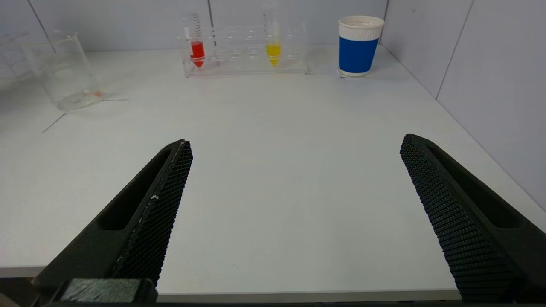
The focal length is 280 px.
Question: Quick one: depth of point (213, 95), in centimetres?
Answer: 47.4 cm.

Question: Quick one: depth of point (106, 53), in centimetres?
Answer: 66.4 cm.

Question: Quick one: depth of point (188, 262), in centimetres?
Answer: 23.2 cm.

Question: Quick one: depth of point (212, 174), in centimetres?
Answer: 31.8 cm.

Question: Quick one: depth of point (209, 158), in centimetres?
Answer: 34.1 cm.

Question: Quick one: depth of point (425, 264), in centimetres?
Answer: 22.5 cm.

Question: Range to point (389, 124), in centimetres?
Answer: 39.1 cm.

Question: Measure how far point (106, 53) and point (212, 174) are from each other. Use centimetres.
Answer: 55.3 cm.

